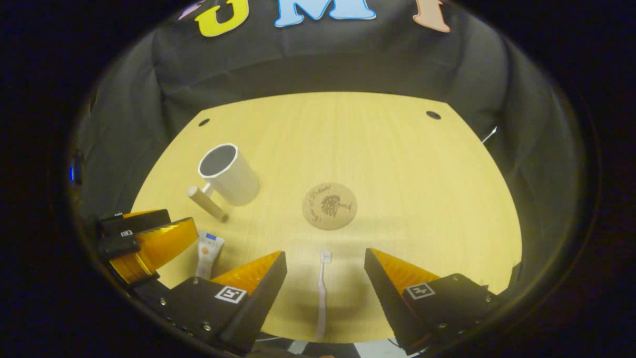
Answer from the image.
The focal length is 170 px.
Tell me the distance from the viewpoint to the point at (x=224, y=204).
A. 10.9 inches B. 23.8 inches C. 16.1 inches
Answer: A.
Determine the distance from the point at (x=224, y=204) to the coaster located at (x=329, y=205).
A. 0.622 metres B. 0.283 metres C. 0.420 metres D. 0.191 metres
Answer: D.
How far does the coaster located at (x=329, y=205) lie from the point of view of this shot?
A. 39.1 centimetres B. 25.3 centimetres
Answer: B.
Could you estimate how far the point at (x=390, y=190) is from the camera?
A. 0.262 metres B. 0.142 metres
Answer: A.
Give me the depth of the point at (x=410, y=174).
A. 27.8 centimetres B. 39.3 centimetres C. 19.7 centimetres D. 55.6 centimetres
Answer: A.
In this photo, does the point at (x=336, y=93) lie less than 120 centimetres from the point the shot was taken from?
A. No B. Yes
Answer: B.
